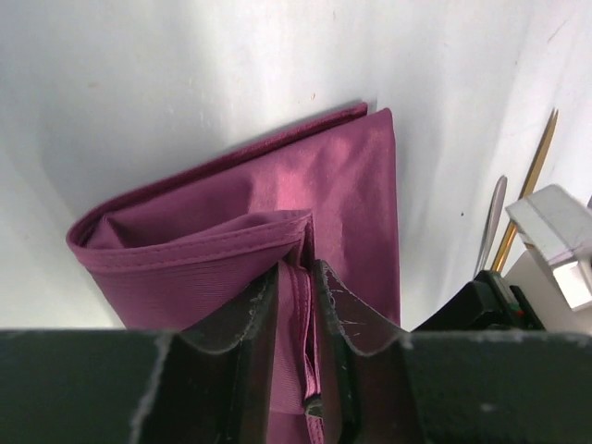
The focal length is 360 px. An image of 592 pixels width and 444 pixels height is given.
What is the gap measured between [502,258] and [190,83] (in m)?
0.375

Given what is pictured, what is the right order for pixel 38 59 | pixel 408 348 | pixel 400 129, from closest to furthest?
pixel 408 348
pixel 38 59
pixel 400 129

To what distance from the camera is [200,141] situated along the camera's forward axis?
0.144 meters

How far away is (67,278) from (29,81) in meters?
0.071

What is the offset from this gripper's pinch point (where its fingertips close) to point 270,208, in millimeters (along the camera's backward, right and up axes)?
(-16, -11, 22)

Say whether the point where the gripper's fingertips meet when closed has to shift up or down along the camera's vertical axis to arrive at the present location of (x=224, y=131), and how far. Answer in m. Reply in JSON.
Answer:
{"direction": "up", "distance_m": 0.053}

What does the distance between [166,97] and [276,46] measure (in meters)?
0.048

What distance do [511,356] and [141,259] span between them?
0.351 feet

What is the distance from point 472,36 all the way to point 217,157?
0.169 metres

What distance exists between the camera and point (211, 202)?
14.8 cm

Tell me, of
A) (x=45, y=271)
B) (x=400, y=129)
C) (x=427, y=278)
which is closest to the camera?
(x=45, y=271)

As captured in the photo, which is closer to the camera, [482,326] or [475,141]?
[482,326]

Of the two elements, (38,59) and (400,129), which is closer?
(38,59)

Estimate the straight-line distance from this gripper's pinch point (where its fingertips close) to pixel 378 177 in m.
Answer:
0.076

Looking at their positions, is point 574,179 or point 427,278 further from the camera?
point 574,179

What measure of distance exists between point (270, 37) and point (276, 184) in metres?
0.059

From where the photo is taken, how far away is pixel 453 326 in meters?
0.191

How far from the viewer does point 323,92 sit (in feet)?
0.550

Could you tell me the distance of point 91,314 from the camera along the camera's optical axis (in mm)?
148

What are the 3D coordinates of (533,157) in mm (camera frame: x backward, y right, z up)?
(-334, 218, 56)

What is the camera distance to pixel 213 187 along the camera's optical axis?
0.146 metres

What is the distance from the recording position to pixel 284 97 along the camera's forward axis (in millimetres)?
157

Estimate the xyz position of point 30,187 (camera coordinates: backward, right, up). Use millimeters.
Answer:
(-117, -88, 10)

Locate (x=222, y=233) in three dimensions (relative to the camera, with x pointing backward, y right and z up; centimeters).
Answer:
(-11.3, -2.4, -0.5)

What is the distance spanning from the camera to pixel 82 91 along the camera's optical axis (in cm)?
11.4

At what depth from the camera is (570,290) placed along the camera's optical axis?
147 mm

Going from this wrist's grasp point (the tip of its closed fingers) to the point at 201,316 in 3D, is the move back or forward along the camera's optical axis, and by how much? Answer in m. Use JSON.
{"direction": "back", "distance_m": 0.023}
